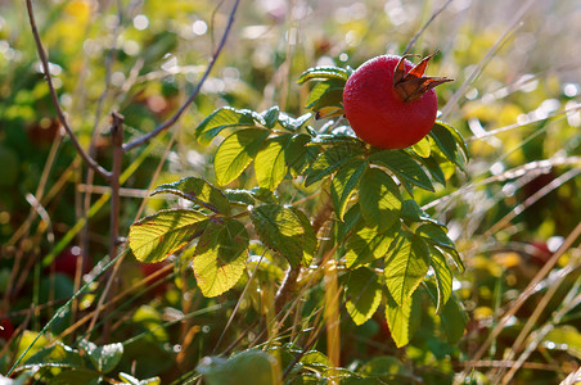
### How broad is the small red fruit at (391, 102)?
1.0 in

